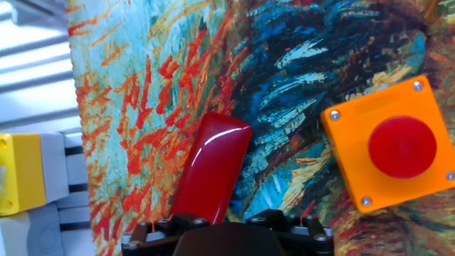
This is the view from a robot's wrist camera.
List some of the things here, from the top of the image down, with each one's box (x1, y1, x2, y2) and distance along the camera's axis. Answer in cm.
1. orange box with red button: [321, 76, 455, 213]; 20.5 cm
2. red glossy rectangular object: [170, 112, 252, 224]; 27.9 cm
3. yellow and gray box: [0, 133, 69, 216]; 29.4 cm

